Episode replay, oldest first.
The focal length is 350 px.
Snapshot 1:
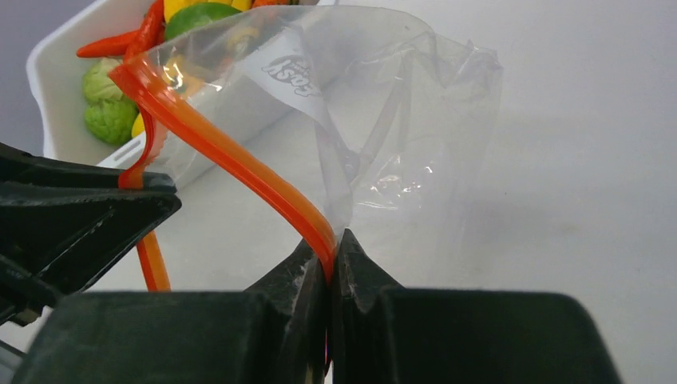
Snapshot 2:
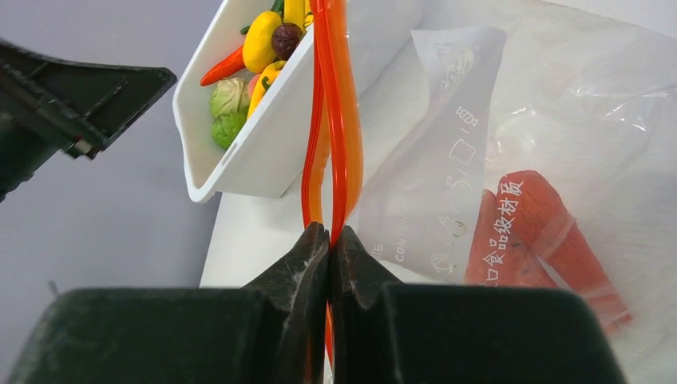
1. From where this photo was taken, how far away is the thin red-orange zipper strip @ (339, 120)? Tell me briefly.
Looks like 12 cm.
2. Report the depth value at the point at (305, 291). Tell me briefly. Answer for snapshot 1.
Somewhere near 8 cm.
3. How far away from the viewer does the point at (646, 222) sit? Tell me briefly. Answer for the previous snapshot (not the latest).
Estimated at 37 cm.
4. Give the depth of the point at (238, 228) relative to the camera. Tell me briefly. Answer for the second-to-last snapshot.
50 cm from the camera.
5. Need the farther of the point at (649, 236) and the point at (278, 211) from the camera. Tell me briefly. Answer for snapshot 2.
The point at (278, 211) lies farther out.
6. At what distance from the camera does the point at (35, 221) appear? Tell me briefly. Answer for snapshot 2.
Approximately 59 cm.
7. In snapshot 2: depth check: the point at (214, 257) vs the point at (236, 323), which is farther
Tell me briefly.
Farther: the point at (214, 257)
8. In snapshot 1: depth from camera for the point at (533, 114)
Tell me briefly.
Looks like 44 cm.
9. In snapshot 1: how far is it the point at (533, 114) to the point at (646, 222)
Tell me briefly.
Close to 17 cm.
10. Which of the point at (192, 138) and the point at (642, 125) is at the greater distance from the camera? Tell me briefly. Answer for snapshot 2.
Looks like the point at (192, 138).
